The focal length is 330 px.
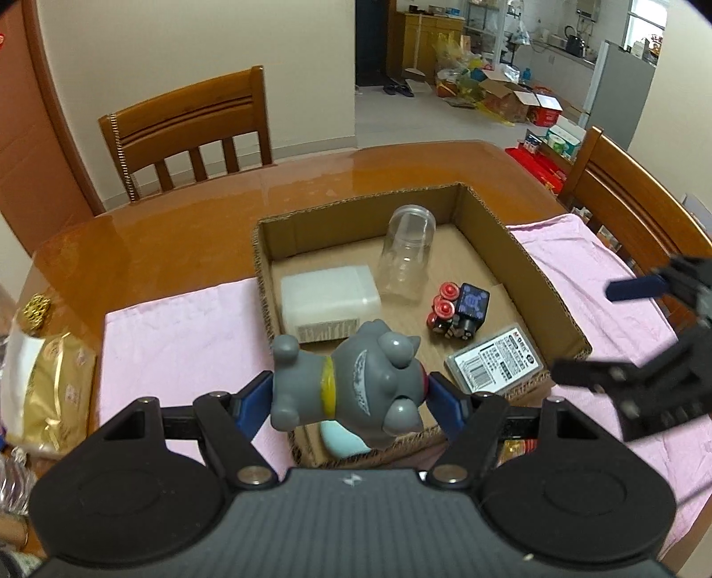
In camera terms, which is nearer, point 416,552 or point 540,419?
point 416,552

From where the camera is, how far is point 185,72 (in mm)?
1306

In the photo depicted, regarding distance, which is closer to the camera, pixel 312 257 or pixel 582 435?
pixel 582 435

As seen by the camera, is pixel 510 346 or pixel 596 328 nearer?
pixel 510 346

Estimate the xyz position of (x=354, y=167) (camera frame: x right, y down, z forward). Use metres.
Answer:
(0.004, -0.214, 0.511)

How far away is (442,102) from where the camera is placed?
273.6cm

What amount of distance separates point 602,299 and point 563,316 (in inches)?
6.61

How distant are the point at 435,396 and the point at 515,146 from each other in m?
2.730

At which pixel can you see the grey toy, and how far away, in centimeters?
[352,378], 12.3 centimeters

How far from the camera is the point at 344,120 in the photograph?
190.9 cm

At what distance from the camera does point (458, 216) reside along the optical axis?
1.280 ft

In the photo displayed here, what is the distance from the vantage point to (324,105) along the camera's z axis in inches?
69.99

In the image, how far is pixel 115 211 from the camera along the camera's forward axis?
18.09 inches

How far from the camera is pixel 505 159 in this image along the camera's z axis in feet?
1.833

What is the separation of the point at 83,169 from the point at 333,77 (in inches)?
64.15

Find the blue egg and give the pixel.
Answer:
(343, 438)

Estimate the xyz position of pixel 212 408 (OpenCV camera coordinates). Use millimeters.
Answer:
(-41, 32, 88)

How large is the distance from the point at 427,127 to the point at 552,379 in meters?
2.600

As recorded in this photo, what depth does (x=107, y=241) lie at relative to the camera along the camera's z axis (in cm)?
41.3
